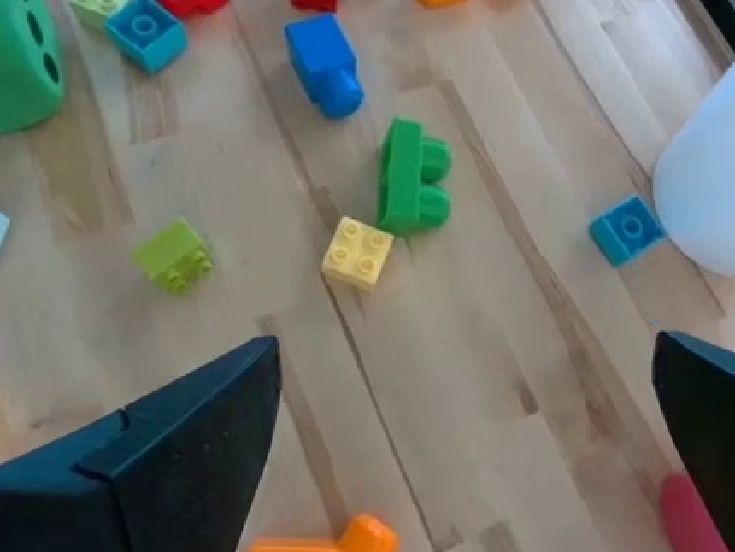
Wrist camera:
(1) Counting items across the picture from one side, which side, left or right, should you count from for the blue brick at [626, 231] to be counted before the yellow brick at [359, 246]?
Solution: right
(2) Which way should I slide the picture under the crop box to centre the blue brick at [626, 231], right or left?
Solution: left
